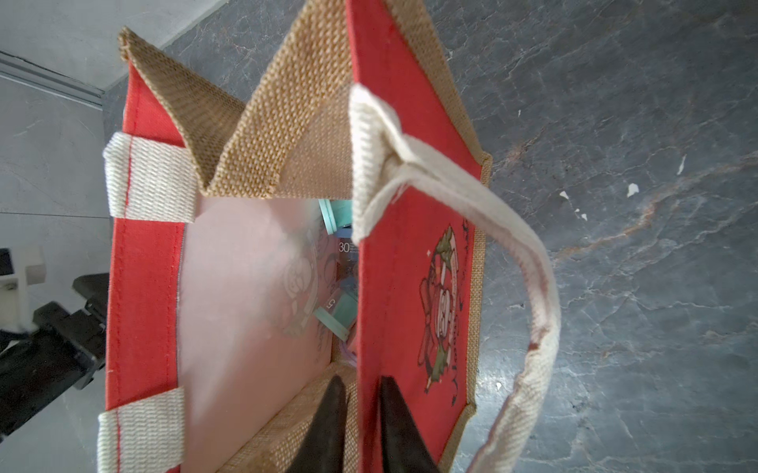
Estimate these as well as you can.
Q: Is the gap between the fingertips and the canvas bag @ column 322, row 136 smaller than 200 mm? Write 1 for yes and 0 for no.
A: 1
Q: Relative to the gripper's current aim, how far over and up or down is the white woven handle @ column 396, row 161? (in millimetres)
A: right: 7 mm and up: 74 mm
Q: What distance is the white woven handle @ column 396, row 161 from the camera at? (in millimetres)
A: 67 mm
